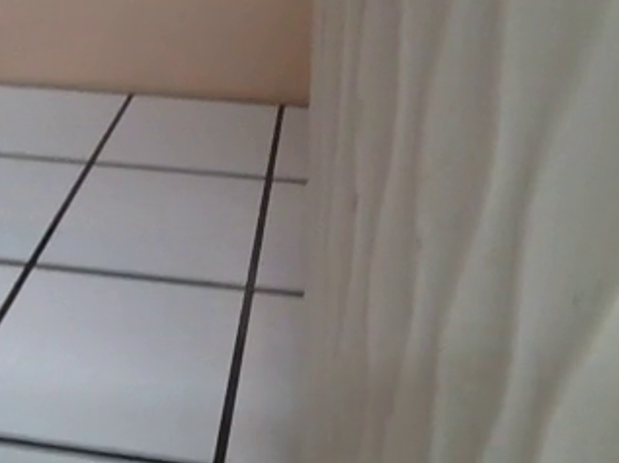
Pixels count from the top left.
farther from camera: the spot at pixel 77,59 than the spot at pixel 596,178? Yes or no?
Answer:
Yes
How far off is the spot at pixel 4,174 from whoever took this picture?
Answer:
0.401 metres
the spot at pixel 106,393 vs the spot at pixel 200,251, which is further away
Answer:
The spot at pixel 200,251
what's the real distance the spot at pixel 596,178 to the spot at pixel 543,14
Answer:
0.021 metres
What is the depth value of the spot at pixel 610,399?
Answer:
0.111 metres
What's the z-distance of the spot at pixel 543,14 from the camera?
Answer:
0.098 metres
